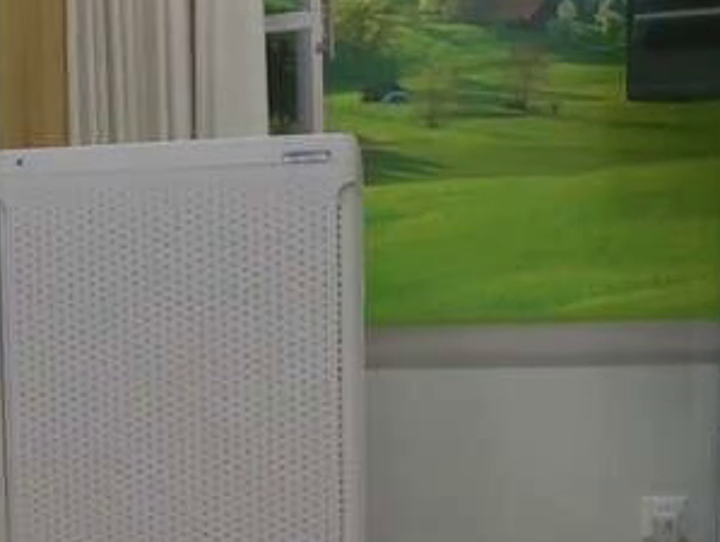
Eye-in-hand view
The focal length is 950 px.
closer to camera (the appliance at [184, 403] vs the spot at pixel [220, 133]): The appliance at [184, 403].
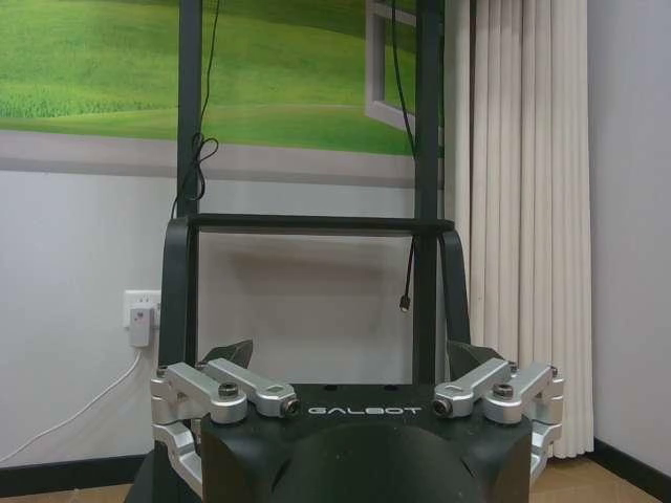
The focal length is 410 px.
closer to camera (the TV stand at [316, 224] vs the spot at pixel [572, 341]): The TV stand at [316, 224].
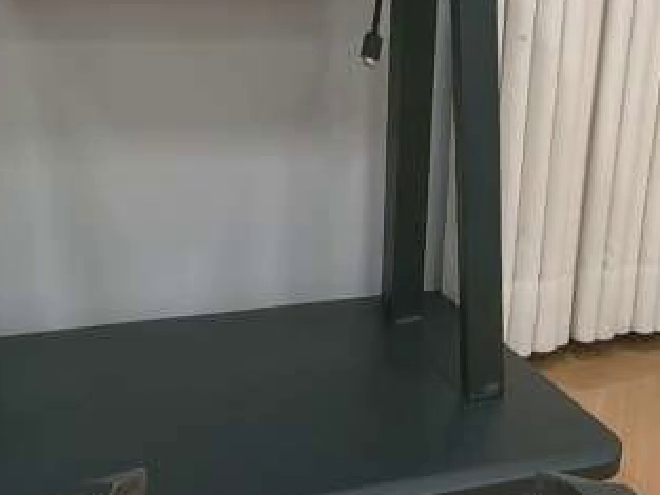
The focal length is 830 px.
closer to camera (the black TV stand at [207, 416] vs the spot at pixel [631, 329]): The black TV stand at [207, 416].
